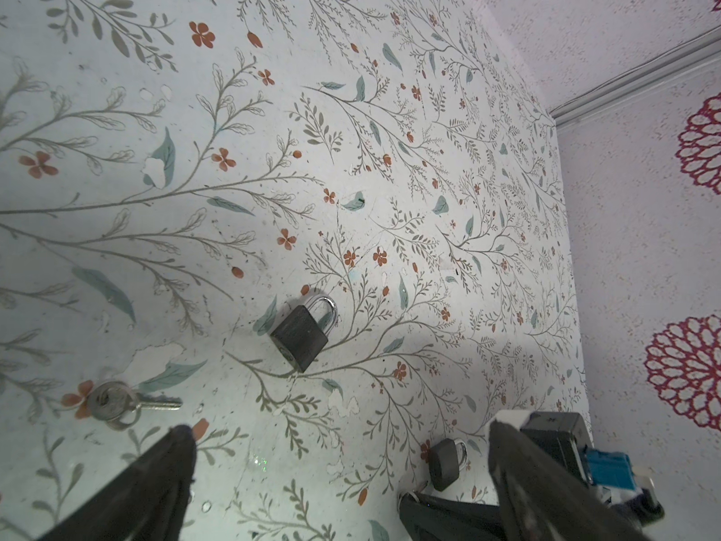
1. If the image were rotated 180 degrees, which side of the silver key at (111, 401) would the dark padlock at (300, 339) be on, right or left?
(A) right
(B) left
B
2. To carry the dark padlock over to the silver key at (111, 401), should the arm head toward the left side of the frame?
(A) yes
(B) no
A
